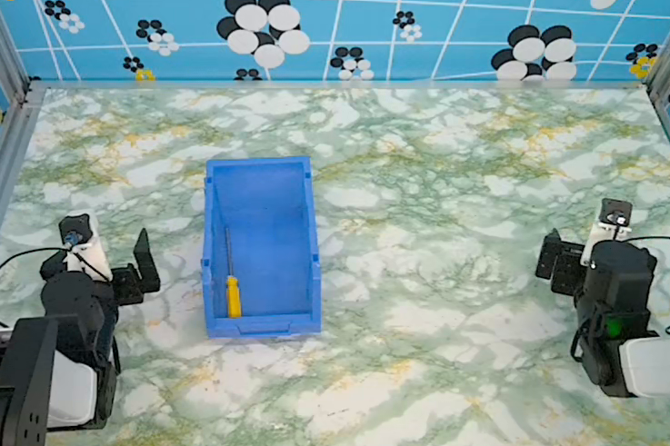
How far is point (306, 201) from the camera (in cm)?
93.7
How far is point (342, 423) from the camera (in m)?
0.853
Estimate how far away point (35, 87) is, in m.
1.249
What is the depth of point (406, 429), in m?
0.849
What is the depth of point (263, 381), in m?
0.889
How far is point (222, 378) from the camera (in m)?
0.891
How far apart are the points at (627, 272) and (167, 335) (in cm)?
58.9
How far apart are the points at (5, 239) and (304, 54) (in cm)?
58.8
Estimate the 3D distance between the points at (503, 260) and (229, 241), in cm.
41.2
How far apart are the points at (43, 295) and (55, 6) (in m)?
0.593
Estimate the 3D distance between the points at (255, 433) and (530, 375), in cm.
36.9
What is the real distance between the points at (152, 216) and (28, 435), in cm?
57.6
